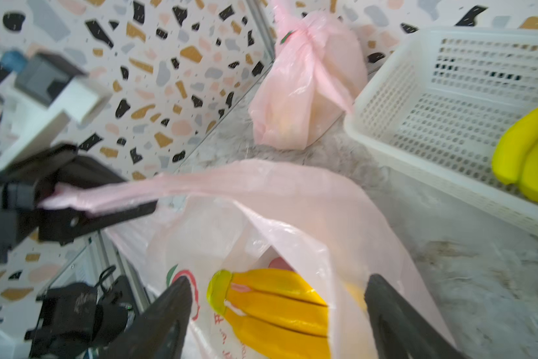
> To close the sideways distance to the yellow banana at (533,185), should the arm shift left or right as seen by the wrist camera?
right
> If this photo were flipped left to right, which half would the yellow banana at (533,185) appear in, right or left?
left
